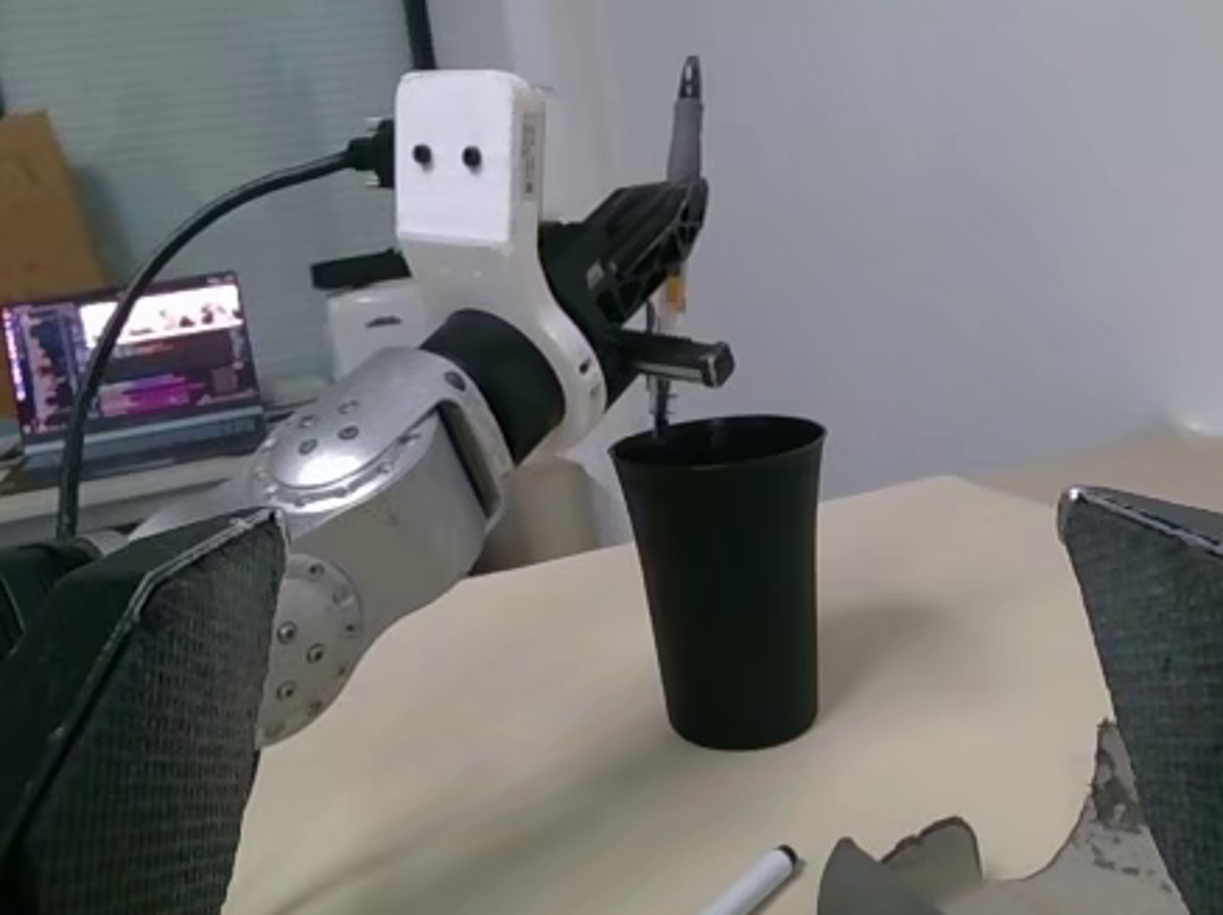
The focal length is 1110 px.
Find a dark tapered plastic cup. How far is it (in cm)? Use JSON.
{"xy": [729, 670], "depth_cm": 41.2}
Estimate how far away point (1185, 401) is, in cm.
74.8
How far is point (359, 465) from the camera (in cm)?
29.1
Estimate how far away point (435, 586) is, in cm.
30.9
